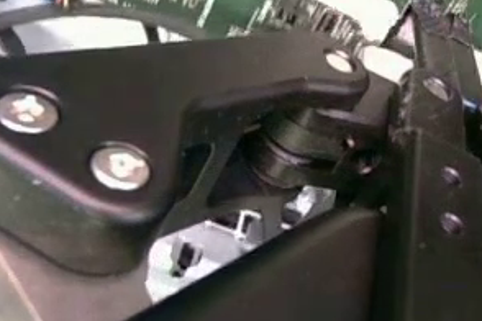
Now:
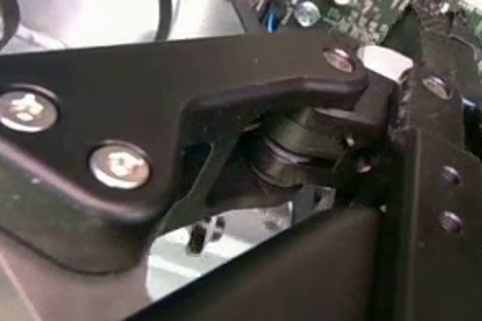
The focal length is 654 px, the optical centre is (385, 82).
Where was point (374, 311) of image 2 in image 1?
on the gripper
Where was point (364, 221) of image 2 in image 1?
on the gripper
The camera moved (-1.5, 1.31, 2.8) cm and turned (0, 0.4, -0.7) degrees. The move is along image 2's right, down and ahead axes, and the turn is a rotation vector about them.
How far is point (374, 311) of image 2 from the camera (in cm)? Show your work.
Match in image 1: it moves with the camera, so can't triangulate
Depth: about 7.0 cm
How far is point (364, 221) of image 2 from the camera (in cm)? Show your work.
Match in image 1: it moves with the camera, so can't triangulate
Depth: about 8.5 cm
